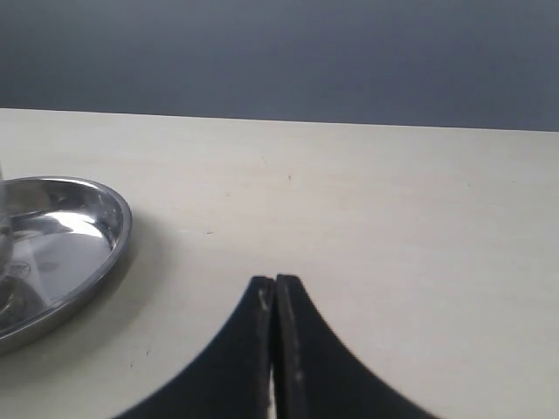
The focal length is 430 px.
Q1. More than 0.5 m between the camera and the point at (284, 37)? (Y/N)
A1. Y

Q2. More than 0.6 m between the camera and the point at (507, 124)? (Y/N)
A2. Y

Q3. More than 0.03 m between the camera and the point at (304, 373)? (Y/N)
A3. Y

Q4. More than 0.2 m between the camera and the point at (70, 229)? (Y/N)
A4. Y

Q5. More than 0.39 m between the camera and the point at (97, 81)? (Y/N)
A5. Y

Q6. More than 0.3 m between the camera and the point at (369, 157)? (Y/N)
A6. Y

